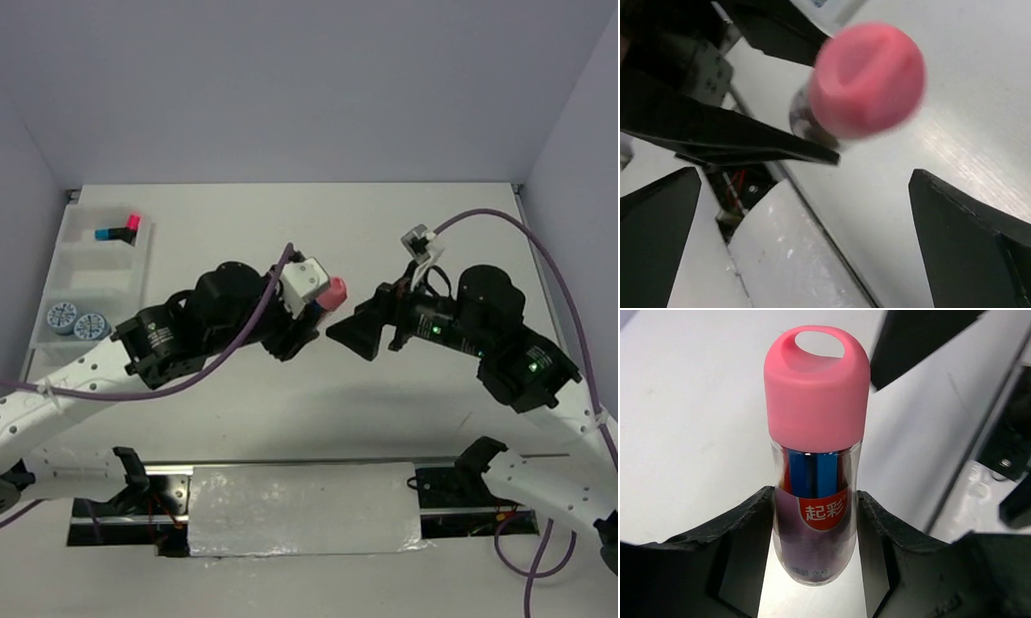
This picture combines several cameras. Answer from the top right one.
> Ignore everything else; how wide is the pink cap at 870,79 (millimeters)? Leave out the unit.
46
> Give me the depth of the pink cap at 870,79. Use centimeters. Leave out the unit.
12.9
